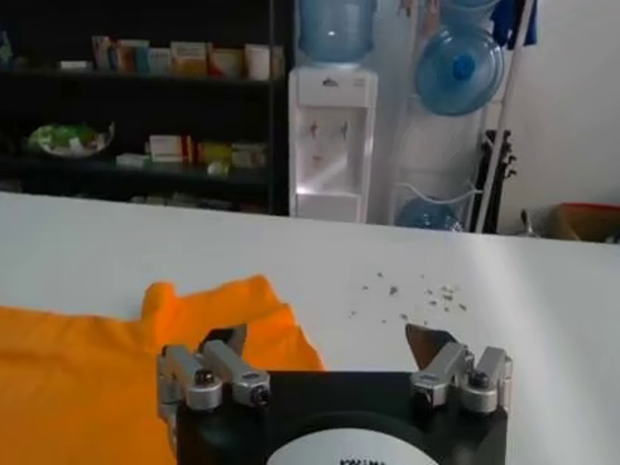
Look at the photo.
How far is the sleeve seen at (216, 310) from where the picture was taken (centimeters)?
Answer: I'd say 40 cm.
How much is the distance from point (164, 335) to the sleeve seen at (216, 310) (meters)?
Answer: My estimate is 0.05 m.
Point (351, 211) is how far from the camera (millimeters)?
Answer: Close to 1594 mm.
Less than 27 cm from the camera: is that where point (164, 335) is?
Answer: Nope.
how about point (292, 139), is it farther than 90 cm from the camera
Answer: Yep.
